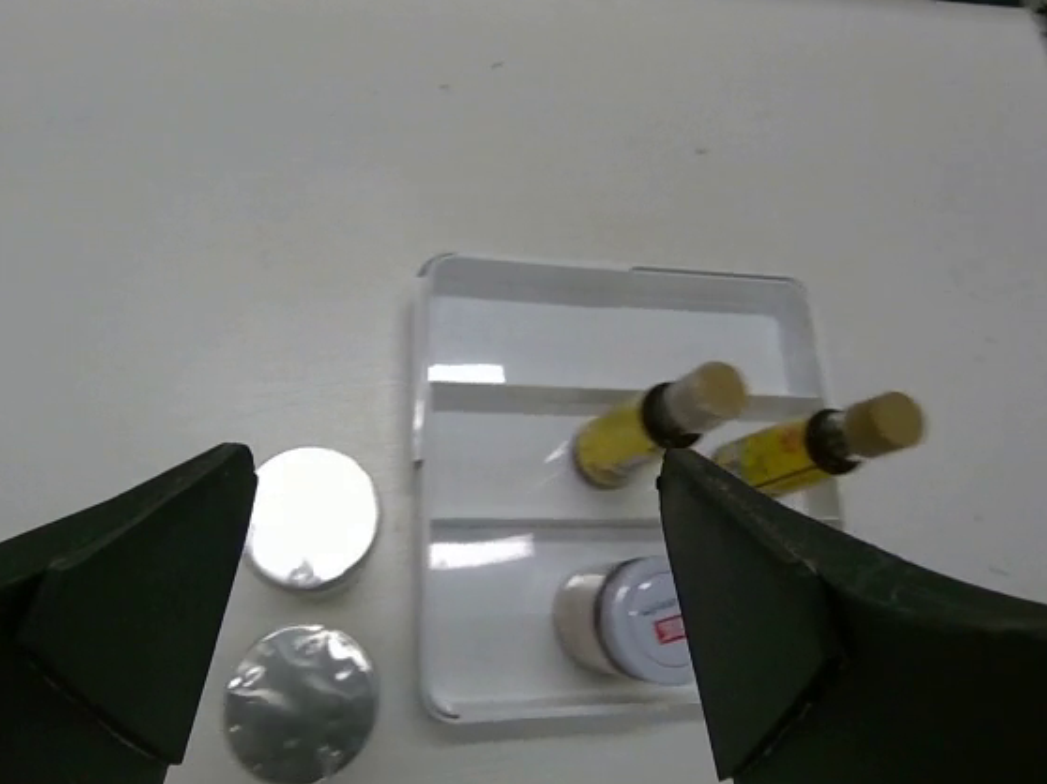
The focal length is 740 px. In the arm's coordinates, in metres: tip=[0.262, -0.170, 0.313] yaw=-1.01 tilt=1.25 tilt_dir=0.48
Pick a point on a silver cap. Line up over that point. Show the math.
Silver cap: at (299, 715)
Where the gripper would land: (362, 585)
Offset right in the image ≈ -0.029 m
Offset up in the image ≈ -0.059 m
Image right, in the arm's axes = (cos(yaw), sin(yaw)) = (cos(-1.01), sin(-1.01)) = (0.532, -0.847)
Image up, in the arm's axes = (-sin(yaw), cos(yaw)) = (0.847, 0.532)
Move = offset right · image right + offset up · image up = -0.029 · (0.532, -0.847) + (-0.059) · (0.847, 0.532) = (-0.065, -0.007) m
New position = tip + move = (0.262, -0.170) + (-0.065, -0.007) = (0.197, -0.177) m
Length of the move = √((-0.065)² + (-0.007)²) = 0.065 m
Lined up already (within 0.02 m)? 0.065 ≥ 0.02, so no
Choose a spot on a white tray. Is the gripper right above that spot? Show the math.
White tray: at (528, 349)
Where the gripper would land: (362, 585)
Offset right in the image ≈ 0.099 m
Offset up in the image ≈ 0.152 m
Image right, in the arm's axes = (cos(yaw), sin(yaw)) = (cos(-1.01), sin(-1.01)) = (0.532, -0.847)
Image up, in the arm's axes = (-sin(yaw), cos(yaw)) = (0.847, 0.532)
Move = offset right · image right + offset up · image up = 0.099 · (0.532, -0.847) + 0.152 · (0.847, 0.532) = (0.181, -0.003) m
New position = tip + move = (0.262, -0.170) + (0.181, -0.003) = (0.443, -0.173) m
Length of the move = √(0.181² + (-0.003)²) = 0.181 m
Lined up (within 0.02 m)? 0.181 ≥ 0.02, so no
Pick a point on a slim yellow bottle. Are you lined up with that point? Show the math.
Slim yellow bottle: at (783, 458)
Where the gripper would land: (362, 585)
Offset right in the image ≈ 0.222 m
Offset up in the image ≈ 0.065 m
Image right, in the arm's axes = (cos(yaw), sin(yaw)) = (cos(-1.01), sin(-1.01)) = (0.532, -0.847)
Image up, in the arm's axes = (-sin(yaw), cos(yaw)) = (0.847, 0.532)
Move = offset right · image right + offset up · image up = 0.222 · (0.532, -0.847) + 0.065 · (0.847, 0.532) = (0.173, -0.153) m
New position = tip + move = (0.262, -0.170) + (0.173, -0.153) = (0.435, -0.323) m
Length of the move = √(0.173² + (-0.153)²) = 0.231 m
Lined up (within 0.02 m)? 0.231 ≥ 0.02, so no
